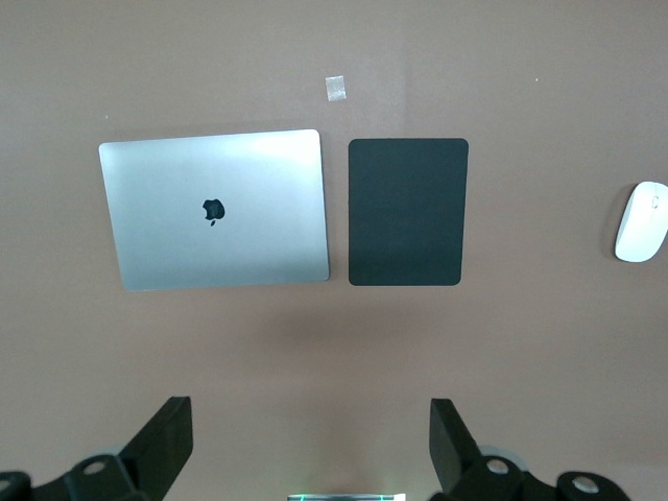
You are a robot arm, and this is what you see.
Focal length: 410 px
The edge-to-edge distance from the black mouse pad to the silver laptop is 31 mm.
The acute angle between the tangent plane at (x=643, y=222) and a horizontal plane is 8°.
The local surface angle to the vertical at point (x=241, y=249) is 89°.
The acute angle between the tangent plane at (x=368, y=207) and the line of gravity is 90°.
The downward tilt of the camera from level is 78°.
